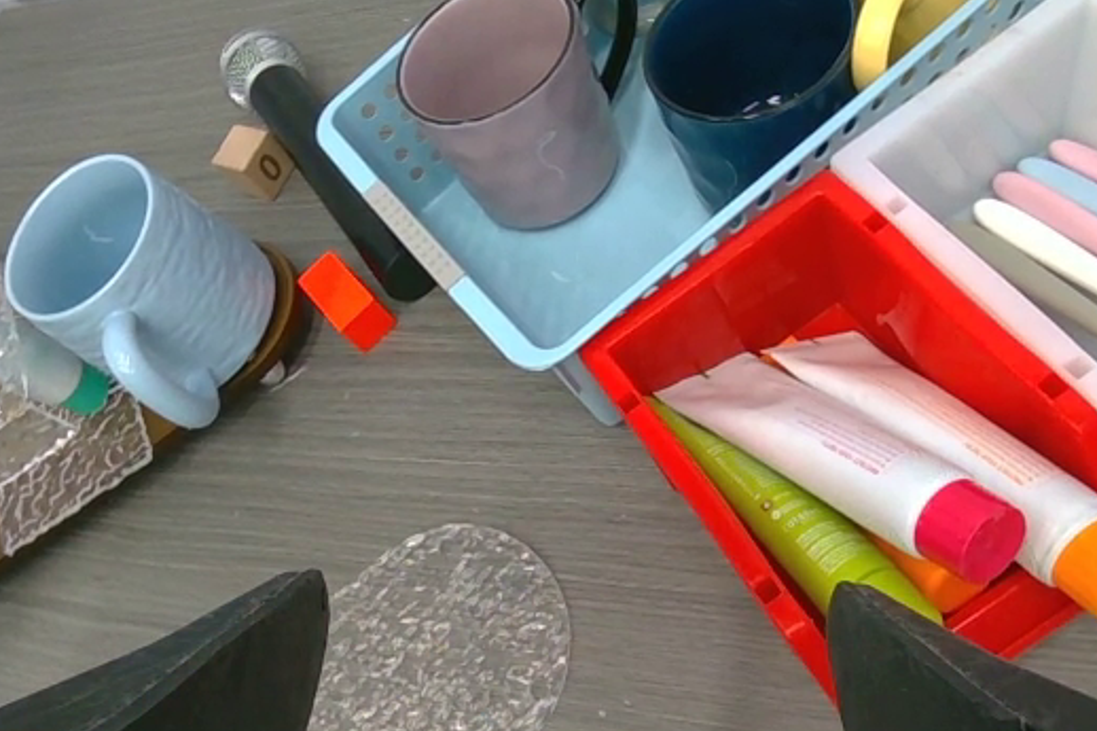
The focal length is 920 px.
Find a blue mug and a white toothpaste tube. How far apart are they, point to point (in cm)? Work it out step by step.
Blue mug: pixel (136, 274), depth ≈ 41.3 cm
White toothpaste tube: pixel (884, 482), depth ≈ 29.0 cm
Offset in the image plane ≈ 31.4 cm
Depth offset = 41.3 - 29.0 = 12.3 cm
Straight-line distance = √(offset in the image plane² + depth offset²) = √(31.4² + 12.3²) = 33.7 cm
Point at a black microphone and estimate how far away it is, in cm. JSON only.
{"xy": [261, 62], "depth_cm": 54.5}
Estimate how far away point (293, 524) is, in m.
0.470
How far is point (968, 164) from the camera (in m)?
0.378
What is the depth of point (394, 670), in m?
0.421
